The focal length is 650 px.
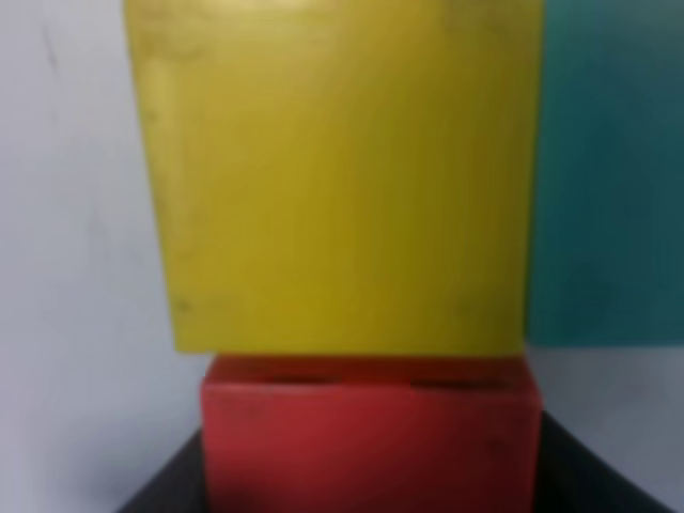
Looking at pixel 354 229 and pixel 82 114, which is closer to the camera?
pixel 354 229

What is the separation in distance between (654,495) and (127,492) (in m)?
0.073

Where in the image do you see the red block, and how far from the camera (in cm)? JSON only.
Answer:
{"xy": [369, 432], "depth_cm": 9.4}

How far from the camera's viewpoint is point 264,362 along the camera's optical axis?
0.314 ft

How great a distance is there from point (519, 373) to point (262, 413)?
0.123 feet

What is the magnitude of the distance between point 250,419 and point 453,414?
2.9 centimetres

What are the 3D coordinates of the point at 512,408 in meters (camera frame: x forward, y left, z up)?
(0.091, -0.023, -0.021)

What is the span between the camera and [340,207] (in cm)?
8.0

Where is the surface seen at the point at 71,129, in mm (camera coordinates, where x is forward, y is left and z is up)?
(101, 42, 20)

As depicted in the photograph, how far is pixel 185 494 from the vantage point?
0.101 metres

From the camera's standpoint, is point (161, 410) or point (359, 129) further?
point (161, 410)

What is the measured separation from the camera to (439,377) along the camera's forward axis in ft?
0.304

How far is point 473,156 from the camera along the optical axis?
7.7 cm

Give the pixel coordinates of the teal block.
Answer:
(609, 171)

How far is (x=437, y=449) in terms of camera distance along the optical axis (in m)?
0.094

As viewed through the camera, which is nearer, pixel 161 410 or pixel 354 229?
pixel 354 229

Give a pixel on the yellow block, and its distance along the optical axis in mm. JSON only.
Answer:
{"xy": [337, 177], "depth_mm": 78}

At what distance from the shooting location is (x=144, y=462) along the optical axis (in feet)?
0.331

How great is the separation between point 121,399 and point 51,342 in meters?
0.016

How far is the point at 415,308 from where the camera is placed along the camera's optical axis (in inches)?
3.29
